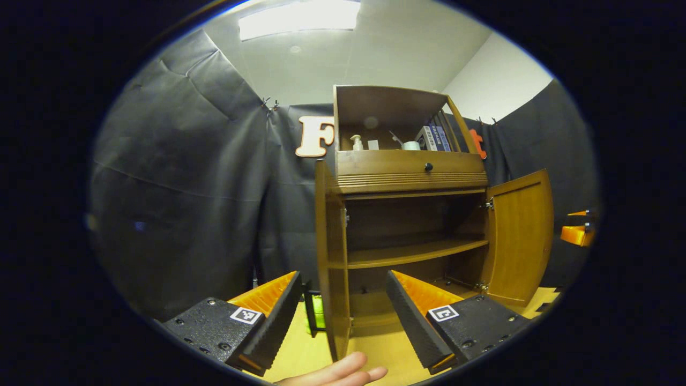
how far away is the surface at (256, 115) from the camera in this shot
No need to be exact.

732 millimetres

Measure the surface at (295, 240) to the surface at (466, 214), straight line. No need to be exact.

824 millimetres

Identify the one closer to the camera: the surface at (264, 201) or the surface at (416, 254).

the surface at (416, 254)

Taking depth into account, what's the distance between the surface at (256, 115) and the surface at (285, 163)? No need to be exact.

348 millimetres

